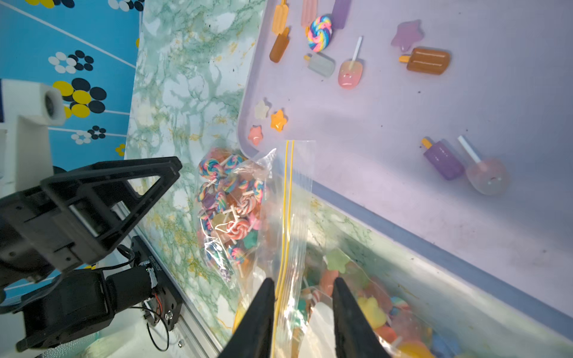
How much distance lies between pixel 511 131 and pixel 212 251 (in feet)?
0.978

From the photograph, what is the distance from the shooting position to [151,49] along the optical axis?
0.395 metres

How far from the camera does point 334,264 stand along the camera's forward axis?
0.576 ft

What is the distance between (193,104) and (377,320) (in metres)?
0.353

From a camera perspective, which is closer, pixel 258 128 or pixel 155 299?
pixel 258 128

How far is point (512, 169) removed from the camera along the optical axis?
5.13 inches

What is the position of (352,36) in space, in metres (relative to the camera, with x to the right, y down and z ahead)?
(0.050, -0.118, 0.182)

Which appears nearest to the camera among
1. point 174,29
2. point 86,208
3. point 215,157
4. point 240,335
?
point 240,335

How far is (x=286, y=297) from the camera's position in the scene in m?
0.169

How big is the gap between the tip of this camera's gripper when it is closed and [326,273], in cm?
8.9

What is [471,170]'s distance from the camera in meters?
0.140

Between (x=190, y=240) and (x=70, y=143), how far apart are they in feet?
1.301

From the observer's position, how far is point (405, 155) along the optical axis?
0.163 m

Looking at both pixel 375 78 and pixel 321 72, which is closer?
pixel 375 78

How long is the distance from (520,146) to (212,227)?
28.0 cm

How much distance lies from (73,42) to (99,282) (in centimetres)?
44.1

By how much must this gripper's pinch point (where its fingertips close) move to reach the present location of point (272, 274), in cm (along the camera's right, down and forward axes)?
(-2.5, 4.3, 10.8)

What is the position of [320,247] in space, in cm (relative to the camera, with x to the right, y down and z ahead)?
(2.4, 7.0, 20.7)

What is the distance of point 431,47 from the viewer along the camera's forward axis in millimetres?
152

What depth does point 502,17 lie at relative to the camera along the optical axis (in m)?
0.133

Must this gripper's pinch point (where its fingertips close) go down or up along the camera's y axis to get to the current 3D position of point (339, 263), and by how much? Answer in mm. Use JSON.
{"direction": "down", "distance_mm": 21}

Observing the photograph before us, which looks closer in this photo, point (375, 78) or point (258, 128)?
point (375, 78)

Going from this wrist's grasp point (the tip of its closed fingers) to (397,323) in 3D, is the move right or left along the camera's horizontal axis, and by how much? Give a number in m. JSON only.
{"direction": "right", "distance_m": 0.073}

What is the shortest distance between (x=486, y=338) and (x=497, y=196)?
0.309 feet

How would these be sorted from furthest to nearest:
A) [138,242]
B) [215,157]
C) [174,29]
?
[138,242], [174,29], [215,157]

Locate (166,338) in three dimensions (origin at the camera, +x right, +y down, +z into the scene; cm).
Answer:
(-24.8, 28.6, 37.7)

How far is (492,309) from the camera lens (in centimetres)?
13.9
